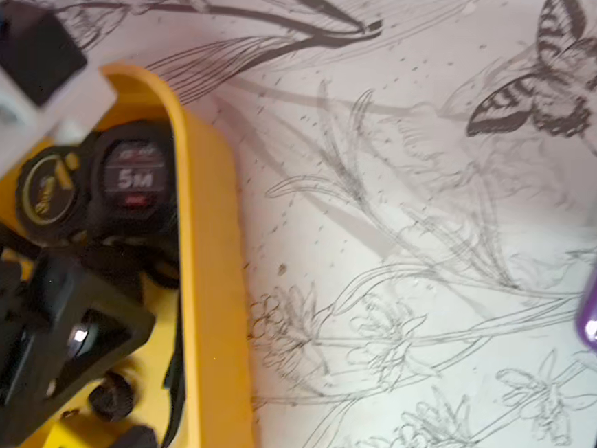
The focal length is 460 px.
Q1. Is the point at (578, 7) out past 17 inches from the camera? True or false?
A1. False

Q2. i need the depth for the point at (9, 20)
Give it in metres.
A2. Somewhere near 0.179 metres.

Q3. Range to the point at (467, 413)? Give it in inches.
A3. It's about 8.8 inches away.

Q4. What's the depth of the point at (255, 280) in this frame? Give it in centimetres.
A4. Estimated at 28.0 centimetres.

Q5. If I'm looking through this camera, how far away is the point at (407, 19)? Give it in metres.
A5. Estimated at 0.253 metres.

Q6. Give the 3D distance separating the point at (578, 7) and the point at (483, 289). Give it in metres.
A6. roughly 0.145 metres

